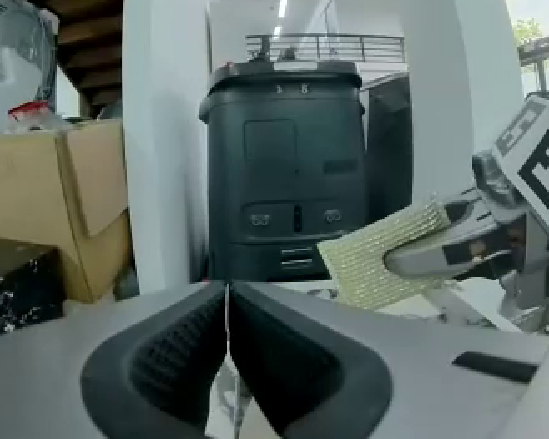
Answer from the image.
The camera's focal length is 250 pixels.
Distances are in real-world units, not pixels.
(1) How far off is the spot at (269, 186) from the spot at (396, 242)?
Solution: Roughly 597 mm.
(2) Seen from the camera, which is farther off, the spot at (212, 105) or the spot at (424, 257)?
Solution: The spot at (212, 105).
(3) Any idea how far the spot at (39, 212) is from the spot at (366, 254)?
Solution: Roughly 687 mm.
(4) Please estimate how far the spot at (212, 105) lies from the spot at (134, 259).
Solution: Roughly 600 mm.
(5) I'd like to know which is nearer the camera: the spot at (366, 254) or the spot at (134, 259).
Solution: The spot at (366, 254).
